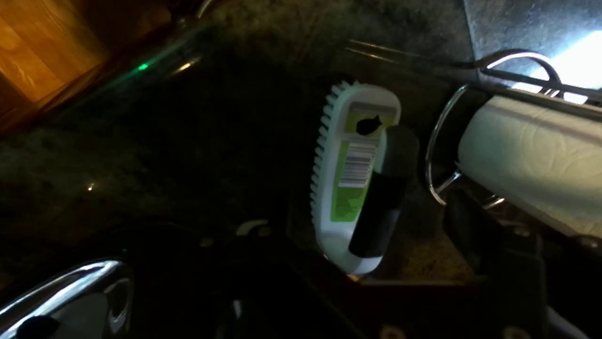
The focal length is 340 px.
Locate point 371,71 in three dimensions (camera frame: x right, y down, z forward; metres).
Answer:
(0.041, -0.060, 0.208)

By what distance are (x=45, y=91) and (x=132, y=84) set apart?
41.34 inches

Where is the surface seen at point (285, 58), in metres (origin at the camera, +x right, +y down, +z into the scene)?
(-0.010, -0.061, 0.188)

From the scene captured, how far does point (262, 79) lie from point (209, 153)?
0.051 meters

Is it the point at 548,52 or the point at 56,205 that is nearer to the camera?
the point at 56,205

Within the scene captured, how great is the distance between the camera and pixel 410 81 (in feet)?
0.722

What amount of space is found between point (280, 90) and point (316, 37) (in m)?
0.034

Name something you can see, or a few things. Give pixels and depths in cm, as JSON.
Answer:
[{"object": "paper towel roll", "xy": [536, 155], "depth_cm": 20.2}, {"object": "brush", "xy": [329, 207], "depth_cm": 21.3}]

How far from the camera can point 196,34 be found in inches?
6.73

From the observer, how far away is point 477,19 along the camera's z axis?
217 millimetres

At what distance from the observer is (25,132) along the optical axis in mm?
162

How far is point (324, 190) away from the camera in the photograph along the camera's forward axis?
0.207 metres

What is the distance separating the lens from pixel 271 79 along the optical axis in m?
0.190

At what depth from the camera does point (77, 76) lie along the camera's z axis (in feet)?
3.232

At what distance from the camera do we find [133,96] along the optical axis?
171 millimetres

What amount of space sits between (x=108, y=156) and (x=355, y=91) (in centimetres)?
13.4

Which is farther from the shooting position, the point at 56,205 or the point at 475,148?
the point at 475,148
